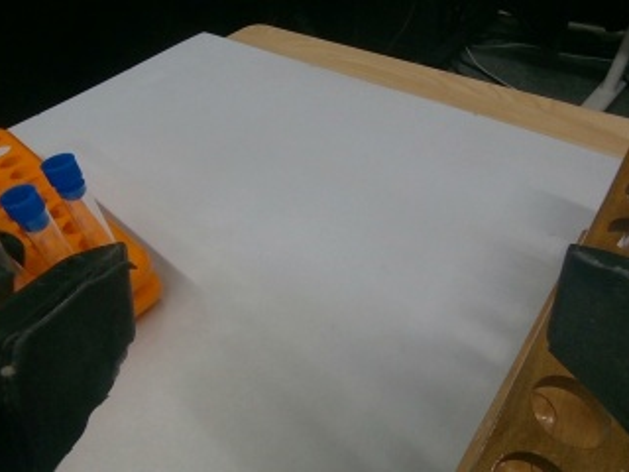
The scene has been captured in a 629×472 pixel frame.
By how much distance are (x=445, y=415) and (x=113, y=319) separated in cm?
19.5

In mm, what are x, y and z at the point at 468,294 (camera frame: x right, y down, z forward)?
(96, 36, 270)

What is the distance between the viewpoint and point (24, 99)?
775mm

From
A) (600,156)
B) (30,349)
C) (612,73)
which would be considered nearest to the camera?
(30,349)

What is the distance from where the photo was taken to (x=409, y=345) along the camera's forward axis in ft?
0.82

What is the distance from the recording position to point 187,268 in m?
0.30

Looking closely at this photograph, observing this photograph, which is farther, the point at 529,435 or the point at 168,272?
the point at 168,272

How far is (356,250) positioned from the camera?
301mm

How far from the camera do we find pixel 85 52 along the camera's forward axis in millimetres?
870

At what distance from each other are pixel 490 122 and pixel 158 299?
1.052ft

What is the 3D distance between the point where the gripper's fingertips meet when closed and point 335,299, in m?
0.17

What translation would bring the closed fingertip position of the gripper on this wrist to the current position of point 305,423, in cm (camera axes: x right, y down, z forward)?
(-0.9, 9.2, 11.0)

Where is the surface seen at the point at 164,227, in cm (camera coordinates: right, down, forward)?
(-11.8, -0.7, 33.1)

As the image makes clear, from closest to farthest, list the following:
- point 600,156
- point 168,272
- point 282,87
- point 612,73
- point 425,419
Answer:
1. point 425,419
2. point 168,272
3. point 600,156
4. point 282,87
5. point 612,73

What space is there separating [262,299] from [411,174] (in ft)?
0.54

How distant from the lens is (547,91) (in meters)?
1.57

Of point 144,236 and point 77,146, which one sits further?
point 77,146

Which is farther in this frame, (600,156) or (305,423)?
(600,156)

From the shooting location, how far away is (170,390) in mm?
240

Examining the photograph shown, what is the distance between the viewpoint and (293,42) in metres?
0.59

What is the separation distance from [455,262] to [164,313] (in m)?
0.20

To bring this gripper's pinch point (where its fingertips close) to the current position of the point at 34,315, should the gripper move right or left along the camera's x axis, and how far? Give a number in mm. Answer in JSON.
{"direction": "left", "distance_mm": 43}

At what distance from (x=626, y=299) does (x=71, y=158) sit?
0.714 feet

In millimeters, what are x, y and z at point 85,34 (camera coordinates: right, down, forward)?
(-477, -420, 864)

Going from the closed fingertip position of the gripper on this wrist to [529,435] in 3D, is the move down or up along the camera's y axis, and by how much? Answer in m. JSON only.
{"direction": "down", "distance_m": 0.055}

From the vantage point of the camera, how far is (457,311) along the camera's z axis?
0.26 m

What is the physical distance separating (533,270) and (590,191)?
0.10m
